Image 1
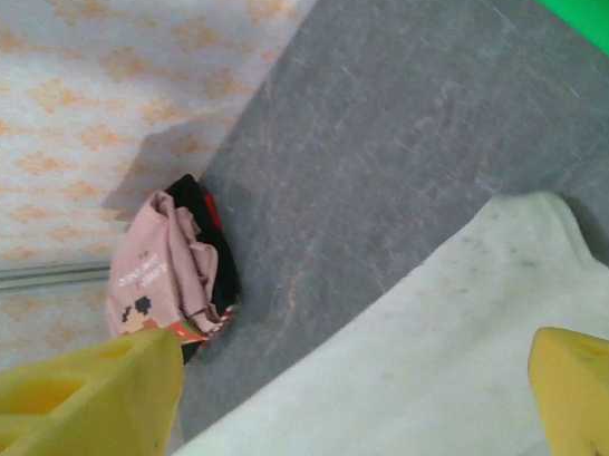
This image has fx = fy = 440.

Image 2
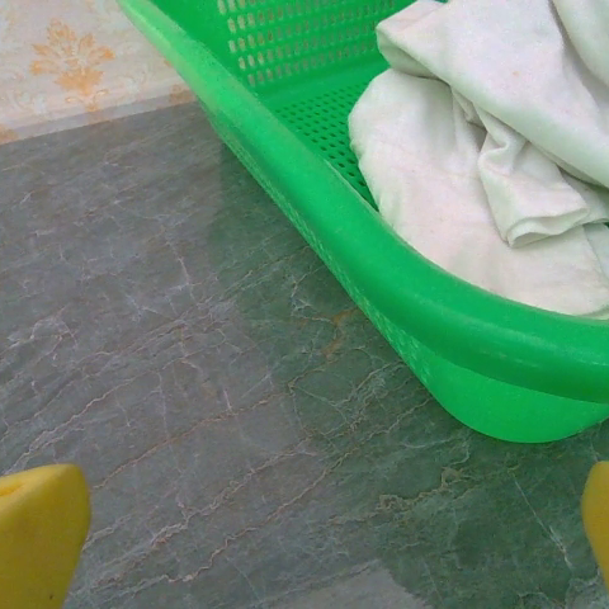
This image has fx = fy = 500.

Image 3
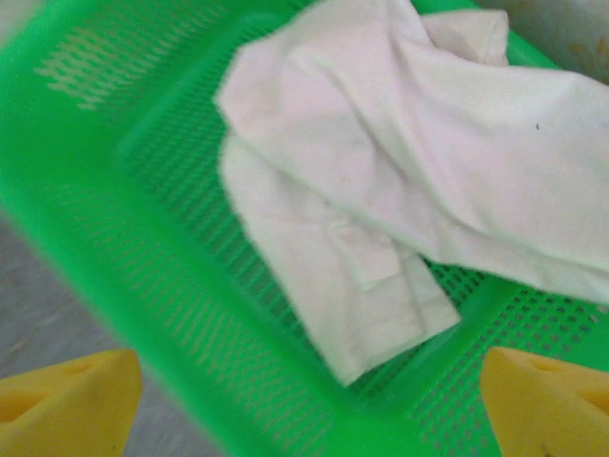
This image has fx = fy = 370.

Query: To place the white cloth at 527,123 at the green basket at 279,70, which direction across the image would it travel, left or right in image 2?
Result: left
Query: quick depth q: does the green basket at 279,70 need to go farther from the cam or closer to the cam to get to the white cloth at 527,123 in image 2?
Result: closer
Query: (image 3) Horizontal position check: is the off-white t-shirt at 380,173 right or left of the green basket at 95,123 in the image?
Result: right
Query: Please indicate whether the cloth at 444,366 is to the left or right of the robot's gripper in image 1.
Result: right
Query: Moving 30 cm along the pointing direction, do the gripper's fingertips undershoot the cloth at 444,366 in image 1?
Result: No.
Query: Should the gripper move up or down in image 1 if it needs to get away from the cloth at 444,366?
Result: up
